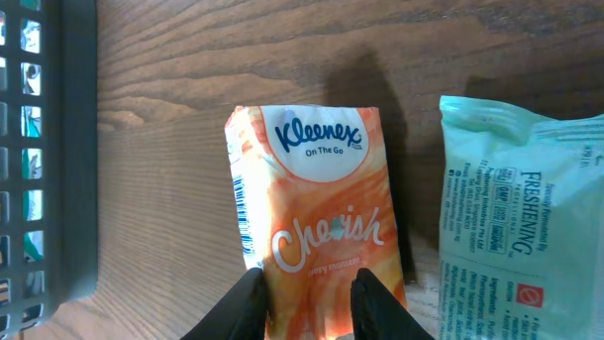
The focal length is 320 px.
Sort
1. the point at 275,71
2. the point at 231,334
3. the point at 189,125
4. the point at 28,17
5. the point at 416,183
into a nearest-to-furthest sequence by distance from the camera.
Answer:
the point at 231,334, the point at 416,183, the point at 275,71, the point at 189,125, the point at 28,17

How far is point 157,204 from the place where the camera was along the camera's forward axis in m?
0.243

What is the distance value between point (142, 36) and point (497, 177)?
0.271 metres

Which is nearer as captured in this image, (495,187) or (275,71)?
(495,187)

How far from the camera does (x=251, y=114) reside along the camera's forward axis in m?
0.089

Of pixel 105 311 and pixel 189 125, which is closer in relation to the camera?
pixel 189 125

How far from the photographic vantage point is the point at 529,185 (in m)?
0.075

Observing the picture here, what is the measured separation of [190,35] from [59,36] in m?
0.171

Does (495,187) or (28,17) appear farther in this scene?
(28,17)

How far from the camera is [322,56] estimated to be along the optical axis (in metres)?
0.139

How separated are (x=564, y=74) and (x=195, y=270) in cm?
21.0

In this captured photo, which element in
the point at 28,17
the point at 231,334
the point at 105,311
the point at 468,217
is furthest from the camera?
the point at 105,311

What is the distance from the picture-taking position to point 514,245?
0.248 ft

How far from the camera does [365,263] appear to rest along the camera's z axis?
0.098m

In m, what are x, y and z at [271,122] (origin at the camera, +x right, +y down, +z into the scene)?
(-0.008, -0.013, 0.090)

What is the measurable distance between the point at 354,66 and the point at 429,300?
0.301 ft

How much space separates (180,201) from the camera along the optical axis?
0.221 metres

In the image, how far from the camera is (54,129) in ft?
0.948

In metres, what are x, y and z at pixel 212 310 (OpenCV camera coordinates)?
(-0.019, 0.030, 0.068)

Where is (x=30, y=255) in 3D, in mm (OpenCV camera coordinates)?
(-236, 74, 279)

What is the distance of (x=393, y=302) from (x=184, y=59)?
7.94 inches

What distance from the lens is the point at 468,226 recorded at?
0.083 m

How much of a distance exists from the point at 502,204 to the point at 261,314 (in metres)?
0.067
